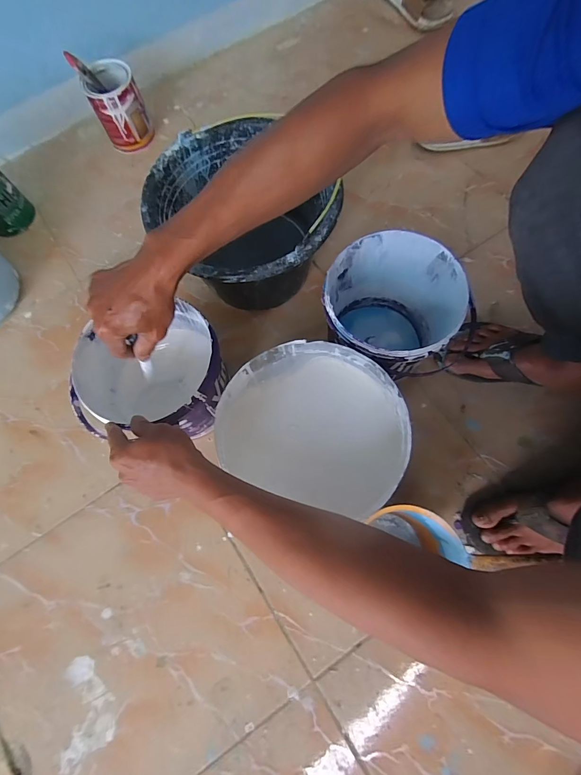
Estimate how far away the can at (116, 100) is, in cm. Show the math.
Edges: (98, 60), (137, 150)
True span: about 21.2 cm
Apparent span = sqrt((137 - 98)^2 + (150 - 60)^2) = 98 px
Focal length: about 360 px
Depth = focal length * true span / apparent span = 360 * 21.2 / 98 = 77.9 cm
